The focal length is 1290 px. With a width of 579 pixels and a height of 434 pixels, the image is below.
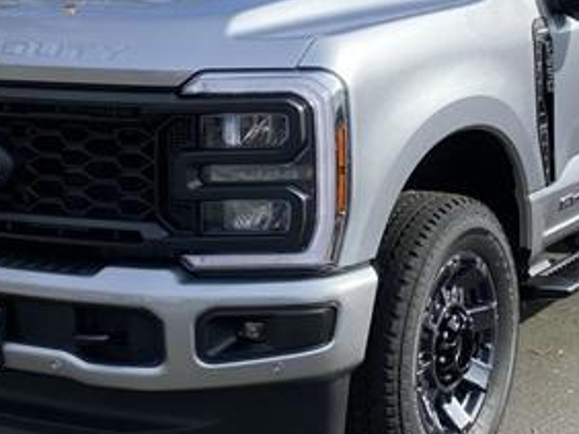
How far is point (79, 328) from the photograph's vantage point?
10.8 ft

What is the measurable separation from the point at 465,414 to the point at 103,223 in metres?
1.32

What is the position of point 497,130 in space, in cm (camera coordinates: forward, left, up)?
(391, -64, 26)

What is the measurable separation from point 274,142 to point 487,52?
1006mm

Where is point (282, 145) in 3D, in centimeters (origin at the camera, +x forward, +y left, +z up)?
(314, 2, 18)

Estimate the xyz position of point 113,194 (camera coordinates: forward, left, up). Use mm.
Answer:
(3305, 446, 59)

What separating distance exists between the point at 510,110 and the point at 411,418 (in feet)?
3.35

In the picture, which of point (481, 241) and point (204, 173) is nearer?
point (204, 173)

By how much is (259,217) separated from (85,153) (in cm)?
49

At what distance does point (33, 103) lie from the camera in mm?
3317

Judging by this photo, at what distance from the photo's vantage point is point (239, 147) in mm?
3165

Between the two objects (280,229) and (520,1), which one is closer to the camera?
(280,229)

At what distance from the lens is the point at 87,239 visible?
3.32 meters

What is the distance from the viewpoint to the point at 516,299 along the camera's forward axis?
160 inches

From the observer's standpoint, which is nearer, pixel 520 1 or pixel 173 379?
pixel 173 379

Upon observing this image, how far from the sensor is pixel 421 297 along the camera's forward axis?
352 cm

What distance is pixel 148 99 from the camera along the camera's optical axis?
3.18 metres

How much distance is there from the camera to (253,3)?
3446 millimetres

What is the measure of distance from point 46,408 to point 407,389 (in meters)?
0.96

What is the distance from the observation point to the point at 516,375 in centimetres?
489

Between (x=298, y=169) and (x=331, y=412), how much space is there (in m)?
0.66
